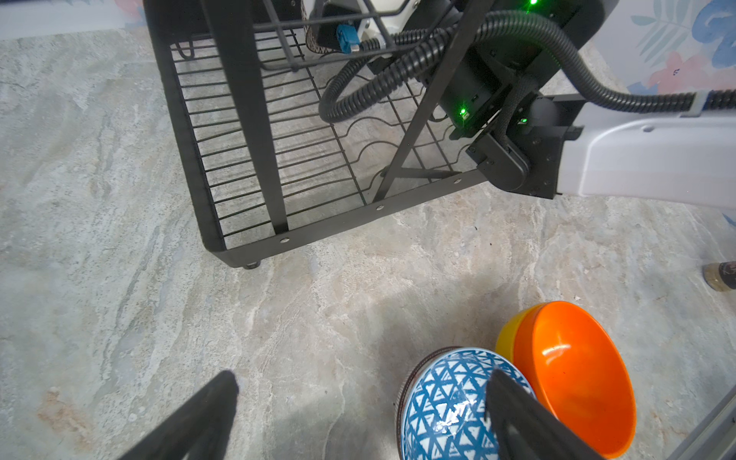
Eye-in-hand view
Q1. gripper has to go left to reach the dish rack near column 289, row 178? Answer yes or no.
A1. Yes.

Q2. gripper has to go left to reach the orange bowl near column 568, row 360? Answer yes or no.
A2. No.

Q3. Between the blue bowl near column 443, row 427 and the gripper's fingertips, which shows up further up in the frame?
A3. The gripper's fingertips.

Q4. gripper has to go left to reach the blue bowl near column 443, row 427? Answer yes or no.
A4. No.

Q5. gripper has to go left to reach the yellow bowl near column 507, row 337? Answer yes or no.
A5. No.

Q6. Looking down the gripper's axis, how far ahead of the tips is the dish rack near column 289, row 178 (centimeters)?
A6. Around 24.3 cm.

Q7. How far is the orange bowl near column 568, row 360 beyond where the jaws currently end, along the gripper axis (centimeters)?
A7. Around 11.6 cm.

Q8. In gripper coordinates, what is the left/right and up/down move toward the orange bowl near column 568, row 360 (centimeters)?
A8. 21.1 cm right, 13.4 cm down.

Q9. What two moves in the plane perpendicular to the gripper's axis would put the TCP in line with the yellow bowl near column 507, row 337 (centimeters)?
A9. 14.4 cm right, 10.9 cm down.

